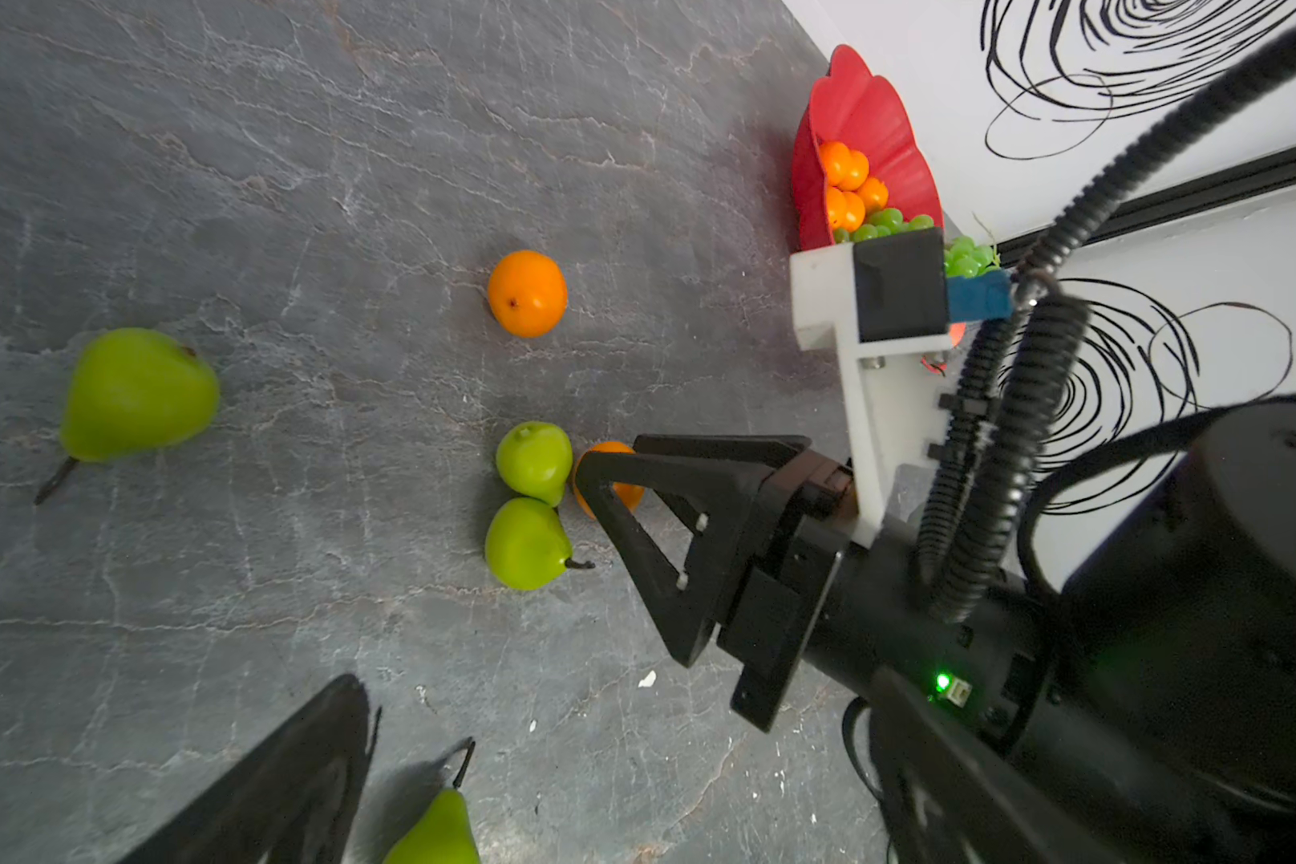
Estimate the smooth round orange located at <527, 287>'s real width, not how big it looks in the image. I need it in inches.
Something like 1.3 inches.
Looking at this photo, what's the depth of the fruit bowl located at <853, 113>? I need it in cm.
47.1 centimetres.
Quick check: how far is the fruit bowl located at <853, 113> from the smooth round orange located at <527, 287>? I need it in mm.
Around 398 millimetres.
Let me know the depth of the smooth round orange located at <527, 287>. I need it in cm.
It's 21.6 centimetres away.
